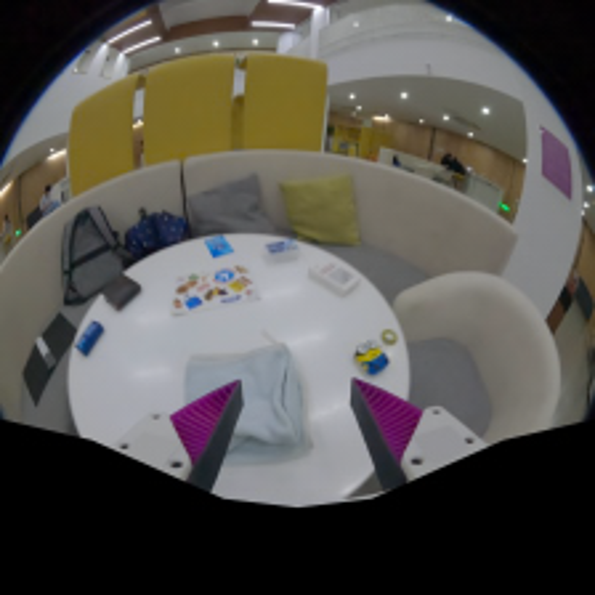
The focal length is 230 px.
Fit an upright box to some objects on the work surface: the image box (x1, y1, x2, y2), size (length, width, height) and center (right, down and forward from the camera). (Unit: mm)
blue yellow package: [353, 340, 388, 375], [62, 50, 28], [135, 117, 410] mm

